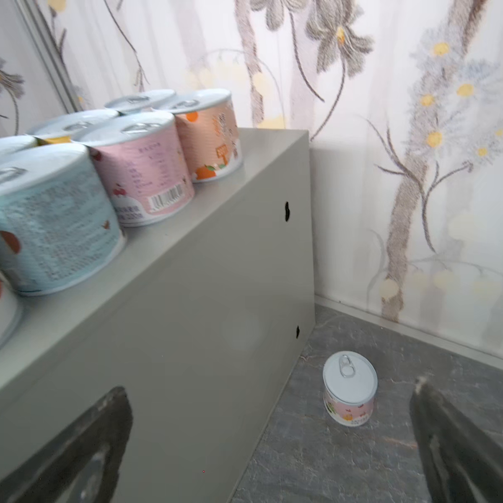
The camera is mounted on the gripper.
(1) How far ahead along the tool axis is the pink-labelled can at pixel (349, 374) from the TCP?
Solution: Around 22.5 cm
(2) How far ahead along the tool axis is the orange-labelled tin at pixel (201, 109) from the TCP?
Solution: Around 20.0 cm
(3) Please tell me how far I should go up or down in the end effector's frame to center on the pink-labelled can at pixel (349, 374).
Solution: Down: 26.0 cm
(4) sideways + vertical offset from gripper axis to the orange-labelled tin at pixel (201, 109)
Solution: Left: 5.4 cm / up: 7.3 cm
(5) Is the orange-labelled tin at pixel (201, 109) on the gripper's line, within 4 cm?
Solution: No
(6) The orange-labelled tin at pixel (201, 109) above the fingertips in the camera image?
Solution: Yes
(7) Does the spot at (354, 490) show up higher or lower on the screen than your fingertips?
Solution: Lower
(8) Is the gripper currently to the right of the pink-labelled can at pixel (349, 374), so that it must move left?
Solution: No
